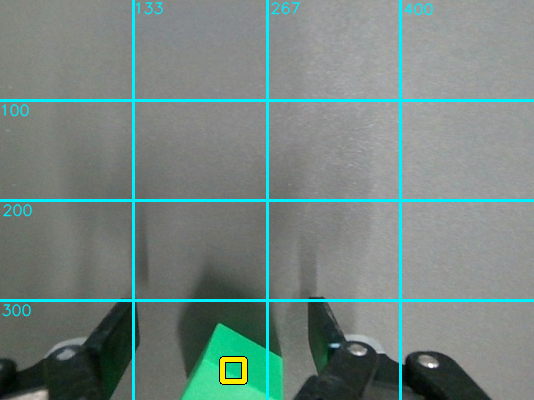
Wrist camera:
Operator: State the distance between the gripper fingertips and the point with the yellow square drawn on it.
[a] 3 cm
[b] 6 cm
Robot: a
